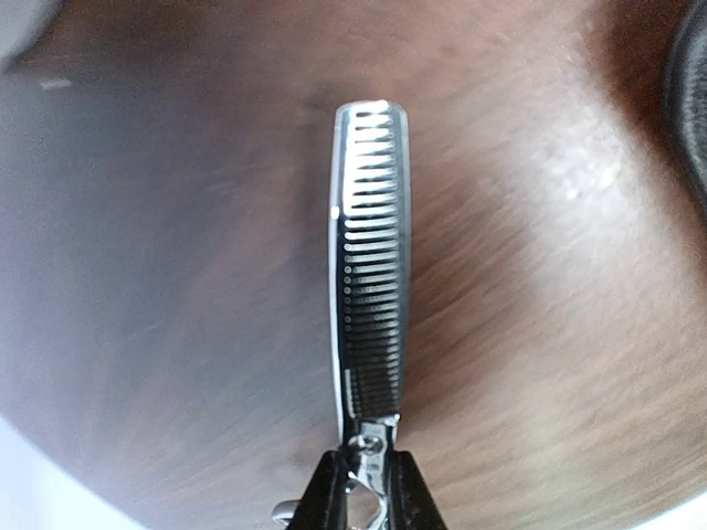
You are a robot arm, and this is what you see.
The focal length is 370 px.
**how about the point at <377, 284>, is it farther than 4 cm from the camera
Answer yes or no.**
Yes.

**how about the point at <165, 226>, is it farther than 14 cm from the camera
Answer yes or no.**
No.

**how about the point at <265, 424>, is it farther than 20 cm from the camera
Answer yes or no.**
No.

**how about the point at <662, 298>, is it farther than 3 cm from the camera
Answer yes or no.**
Yes.

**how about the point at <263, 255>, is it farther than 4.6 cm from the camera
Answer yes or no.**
Yes.

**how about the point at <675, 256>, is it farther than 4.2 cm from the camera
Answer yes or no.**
Yes.

